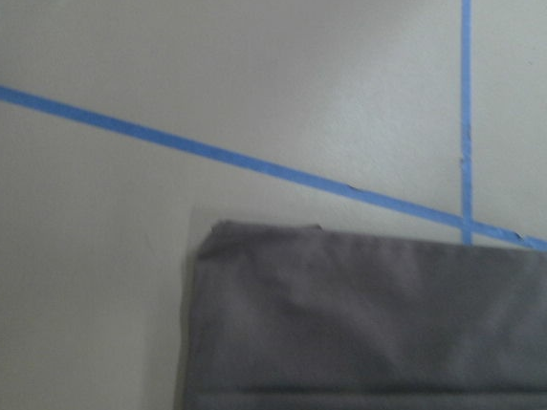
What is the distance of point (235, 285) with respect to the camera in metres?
0.278

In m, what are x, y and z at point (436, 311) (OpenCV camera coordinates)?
(0.114, 0.074, 0.307)

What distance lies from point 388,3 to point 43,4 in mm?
278

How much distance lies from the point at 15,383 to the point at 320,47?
310 millimetres

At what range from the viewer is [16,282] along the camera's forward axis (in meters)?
0.251

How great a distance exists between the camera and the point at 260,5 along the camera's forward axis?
0.362 m

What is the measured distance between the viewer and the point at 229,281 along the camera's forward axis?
27.8cm

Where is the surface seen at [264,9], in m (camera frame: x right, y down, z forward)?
(-0.007, -0.158, 0.361)

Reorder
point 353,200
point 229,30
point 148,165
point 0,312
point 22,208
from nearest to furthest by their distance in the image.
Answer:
point 0,312 < point 22,208 < point 148,165 < point 353,200 < point 229,30

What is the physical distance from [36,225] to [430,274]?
0.260 m

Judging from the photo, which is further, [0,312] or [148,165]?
[148,165]

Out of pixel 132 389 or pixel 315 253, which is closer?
pixel 132 389

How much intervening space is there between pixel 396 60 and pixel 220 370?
283 mm

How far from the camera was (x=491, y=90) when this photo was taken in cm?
39.5

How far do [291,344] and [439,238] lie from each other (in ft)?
0.457

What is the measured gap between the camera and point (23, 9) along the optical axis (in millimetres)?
309

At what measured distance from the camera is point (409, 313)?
301 mm

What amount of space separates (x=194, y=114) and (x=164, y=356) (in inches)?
6.37

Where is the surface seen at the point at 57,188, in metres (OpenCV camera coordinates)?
(-0.132, -0.010, 0.273)

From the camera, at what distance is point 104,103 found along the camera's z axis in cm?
30.0

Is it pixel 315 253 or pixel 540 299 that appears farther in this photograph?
pixel 540 299

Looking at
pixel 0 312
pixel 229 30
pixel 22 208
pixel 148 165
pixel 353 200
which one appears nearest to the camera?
pixel 0 312

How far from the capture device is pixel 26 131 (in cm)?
28.0
